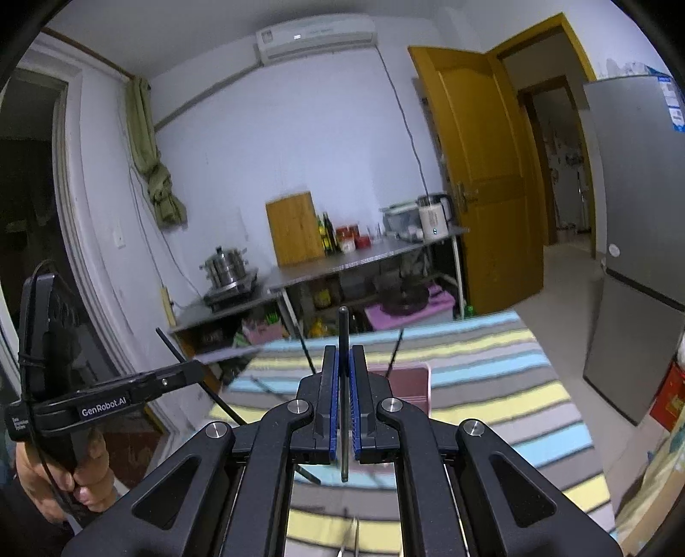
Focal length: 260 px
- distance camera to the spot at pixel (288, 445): 6 centimeters
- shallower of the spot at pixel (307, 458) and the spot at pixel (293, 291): The spot at pixel (307, 458)
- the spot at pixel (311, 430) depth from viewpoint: 7 centimeters
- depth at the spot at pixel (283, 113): 145 centimeters
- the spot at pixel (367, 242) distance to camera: 163 centimeters
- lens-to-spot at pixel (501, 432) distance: 30 centimeters
